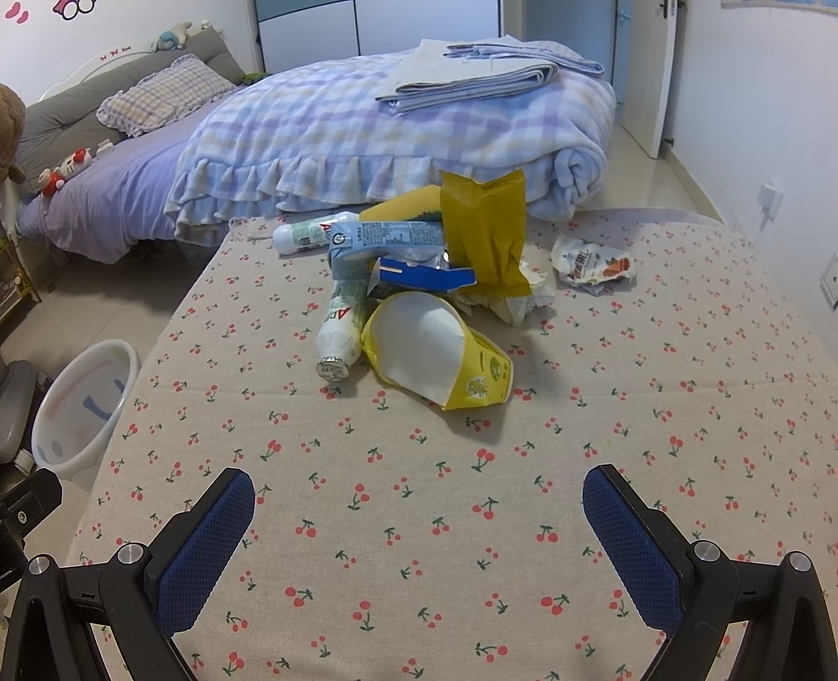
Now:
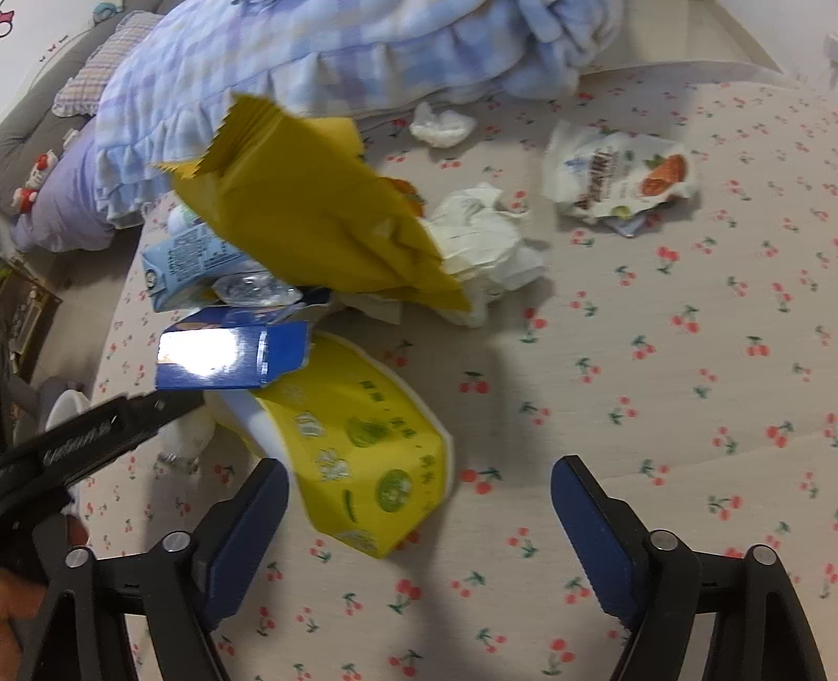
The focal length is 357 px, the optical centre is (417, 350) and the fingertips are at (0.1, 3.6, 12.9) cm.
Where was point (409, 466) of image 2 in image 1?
[500, 362]
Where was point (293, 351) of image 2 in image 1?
[465, 283]
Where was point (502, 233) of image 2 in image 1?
[537, 275]
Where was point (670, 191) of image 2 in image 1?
[619, 274]
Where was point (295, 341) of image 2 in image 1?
[465, 280]
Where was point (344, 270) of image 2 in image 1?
[483, 259]
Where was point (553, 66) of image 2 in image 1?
[561, 202]
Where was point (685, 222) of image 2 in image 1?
[626, 292]
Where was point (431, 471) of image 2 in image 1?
[506, 373]
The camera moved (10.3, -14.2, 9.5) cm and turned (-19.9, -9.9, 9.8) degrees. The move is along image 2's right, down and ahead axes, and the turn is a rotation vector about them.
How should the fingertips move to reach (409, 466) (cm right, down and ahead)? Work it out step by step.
Match in image 1: (500, 362)
Lens distortion: small
Corrected for the turn = (500, 362) rotated by (19.9, 9.9, -9.8) degrees = (566, 209)
Disparity in y = 209 − 466 = -257 px
Pixels from centre = 209 − 350 = -141 px
Depth = (focal length × move down − pixels from centre × move ahead) / disparity = (357 × (-14.2) − (-141) × 9.5) / (-257) = (-5069.4 − (-1339.5)) / (-257) = -3729.9 / (-257) = 14.5 cm
Right of the camera ≈ -0.3 cm
Down from the camera ≈ 4.9 cm
Offset = (right, down, depth) − fingertips = (-0.3, 4.9, 14.5) − (0.1, 3.6, 12.9) = (-0.4, 1.3, 1.6) cm
Between the fingers? maybe
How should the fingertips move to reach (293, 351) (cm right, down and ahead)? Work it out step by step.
Match in image 1: (465, 283)
Lens distortion: small
Corrected for the turn = (465, 283) rotated by (19.9, 9.9, -9.8) degrees = (516, 119)
Disparity in y = 119 − 351 = -232 px
Pixels from centre = 119 − 350 = -231 px
Depth = (focal length × move down − pixels from centre × move ahead) / disparity = (357 × (-14.2) − (-231) × 9.5) / (-232) = (-5069.4 − (-2194.5)) / (-232) = -2874.9 / (-232) = 12.4 cm
Right of the camera ≈ -4.5 cm
Down from the camera ≈ 0.0 cm
Offset = (right, down, depth) − fingertips = (-4.5, 0.0, 12.4) − (0.1, 3.6, 12.9) = (-4.6, -3.6, -0.5) cm
Between the fingers? no
